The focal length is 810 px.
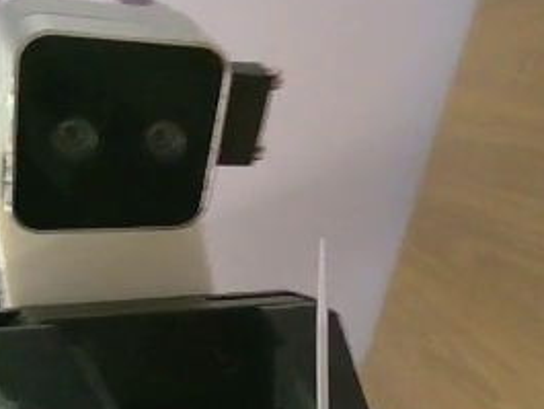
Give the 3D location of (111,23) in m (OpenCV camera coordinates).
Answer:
(-0.031, -0.035, 0.163)

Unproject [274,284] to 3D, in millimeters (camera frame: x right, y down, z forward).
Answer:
(2, 74, 731)

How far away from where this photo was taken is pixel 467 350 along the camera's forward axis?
0.52 m

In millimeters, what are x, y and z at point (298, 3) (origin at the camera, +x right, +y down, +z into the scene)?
(24, -168, 704)

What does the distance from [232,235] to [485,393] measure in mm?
303

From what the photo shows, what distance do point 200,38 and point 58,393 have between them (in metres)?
0.08

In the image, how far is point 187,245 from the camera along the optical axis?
0.19 m

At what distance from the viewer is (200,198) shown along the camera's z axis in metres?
0.18

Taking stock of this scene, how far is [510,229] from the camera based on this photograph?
514 mm

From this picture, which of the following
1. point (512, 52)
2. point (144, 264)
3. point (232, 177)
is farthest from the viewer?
point (232, 177)

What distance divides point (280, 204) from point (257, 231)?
0.102ft

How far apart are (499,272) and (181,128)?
1.252ft

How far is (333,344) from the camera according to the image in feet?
0.55

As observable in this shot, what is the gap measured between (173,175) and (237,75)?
26mm

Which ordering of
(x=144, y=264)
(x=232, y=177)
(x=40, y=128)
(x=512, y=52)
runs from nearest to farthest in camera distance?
(x=40, y=128) < (x=144, y=264) < (x=512, y=52) < (x=232, y=177)

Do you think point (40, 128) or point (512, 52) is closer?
point (40, 128)

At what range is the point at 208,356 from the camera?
0.576ft

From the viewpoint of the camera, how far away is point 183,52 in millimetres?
166

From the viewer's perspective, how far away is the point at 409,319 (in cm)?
63.2

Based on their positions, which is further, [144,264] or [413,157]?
[413,157]

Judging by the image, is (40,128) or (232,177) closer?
(40,128)

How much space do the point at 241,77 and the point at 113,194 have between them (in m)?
0.04

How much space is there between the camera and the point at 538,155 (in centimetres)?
50.6
